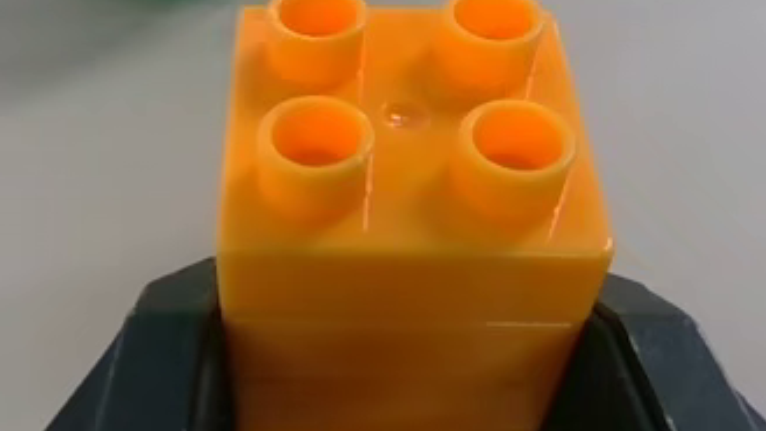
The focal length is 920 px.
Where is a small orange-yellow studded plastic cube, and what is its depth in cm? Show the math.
Location: (415, 250)
Endpoints: (220, 221), (609, 231)
Span in pixels = √((609 − 220)² + (231 − 221)²) = 389 px
Physical span ≈ 3.2 cm
Distance = focal length × physical span ÷ span in pixels = 920 × 3.2 ÷ 389 = 7.6 cm
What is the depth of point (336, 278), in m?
0.076
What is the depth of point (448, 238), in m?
0.074
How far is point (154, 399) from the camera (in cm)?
7.0
